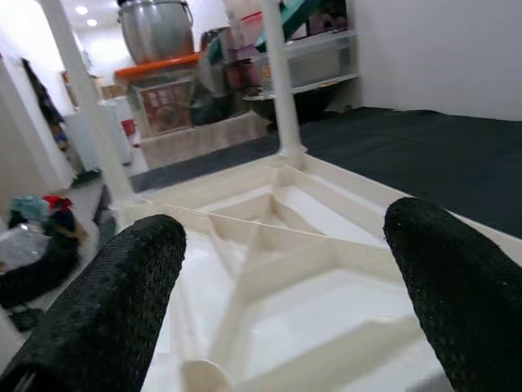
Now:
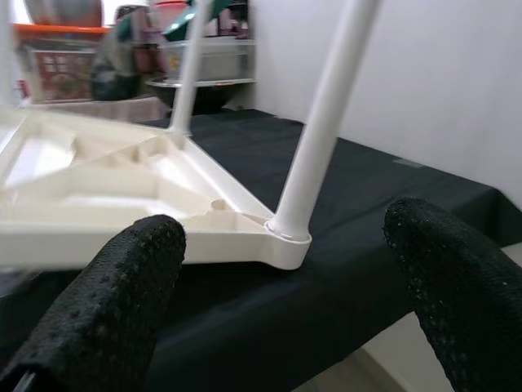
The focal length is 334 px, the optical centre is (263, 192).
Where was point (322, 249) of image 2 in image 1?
out of view
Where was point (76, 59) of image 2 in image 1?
[175, 89]
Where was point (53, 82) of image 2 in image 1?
[158, 116]
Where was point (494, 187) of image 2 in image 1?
out of view
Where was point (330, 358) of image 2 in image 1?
out of view
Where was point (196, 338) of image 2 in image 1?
out of view
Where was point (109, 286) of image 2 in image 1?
on the gripper
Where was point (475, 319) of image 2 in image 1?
on the gripper
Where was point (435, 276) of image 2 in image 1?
on the gripper
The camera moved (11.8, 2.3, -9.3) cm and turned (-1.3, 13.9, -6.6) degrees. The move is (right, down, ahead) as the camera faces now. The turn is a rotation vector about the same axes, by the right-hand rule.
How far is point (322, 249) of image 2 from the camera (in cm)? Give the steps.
Match in image 1: out of view, so can't triangulate
Depth by eye ≈ 41.3 cm
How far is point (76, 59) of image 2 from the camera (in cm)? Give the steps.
Match in image 1: (175, 89)
Lens distortion: small
Without the rotation = (175, 89) rotated by (1.3, -13.9, 6.6) degrees = (94, 55)
Shift in x = 94 - 76 = 18 px
Pixels from centre = 94 - 263 = -169 px
Depth = (focal length · move right - pixels from centre · move ahead) / shift = (334 · 11.8 - (-169) · (-9.3)) / 18 = (3941.2 - 1571.7) / 18 = 2369.5 / 18 = 131.6 cm
